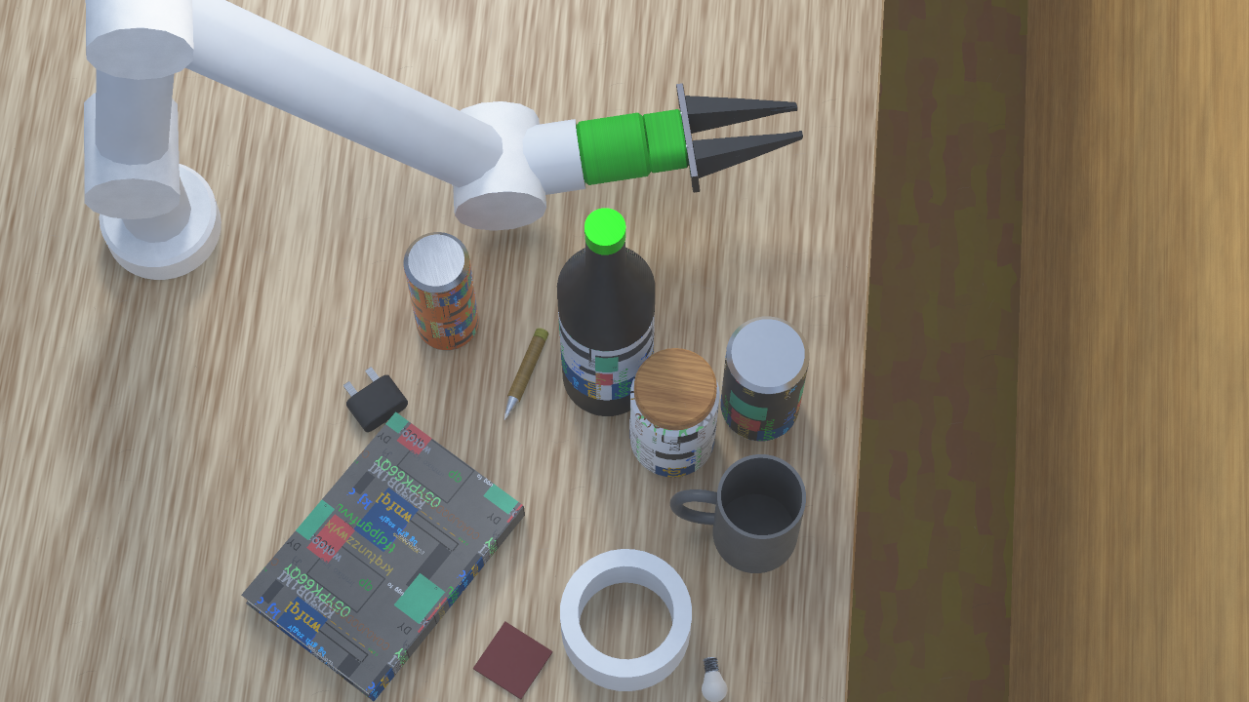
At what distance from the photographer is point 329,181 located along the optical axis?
2068mm

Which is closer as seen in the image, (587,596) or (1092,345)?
(587,596)

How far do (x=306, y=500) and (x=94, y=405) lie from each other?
201mm

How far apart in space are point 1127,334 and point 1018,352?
0.734 metres

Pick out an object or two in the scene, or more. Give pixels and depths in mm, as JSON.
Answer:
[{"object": "charger", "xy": [375, 401], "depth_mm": 1972}]

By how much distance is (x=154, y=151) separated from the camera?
186.4cm

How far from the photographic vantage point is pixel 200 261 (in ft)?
6.661

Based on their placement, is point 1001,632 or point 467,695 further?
point 1001,632

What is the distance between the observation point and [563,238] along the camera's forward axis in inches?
80.66

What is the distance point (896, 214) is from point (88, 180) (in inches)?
52.84

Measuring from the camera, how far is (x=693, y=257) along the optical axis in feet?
6.700

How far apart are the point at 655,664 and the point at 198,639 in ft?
1.222

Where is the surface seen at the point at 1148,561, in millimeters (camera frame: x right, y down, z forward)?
(441, 177, 1998)

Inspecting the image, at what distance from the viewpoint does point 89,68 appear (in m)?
2.108

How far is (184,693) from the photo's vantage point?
1903mm

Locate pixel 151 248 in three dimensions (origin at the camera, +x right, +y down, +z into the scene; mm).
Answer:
(-399, -87, 2007)

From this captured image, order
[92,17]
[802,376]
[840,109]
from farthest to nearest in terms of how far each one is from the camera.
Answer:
[840,109]
[802,376]
[92,17]

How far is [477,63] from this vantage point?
2.110 meters
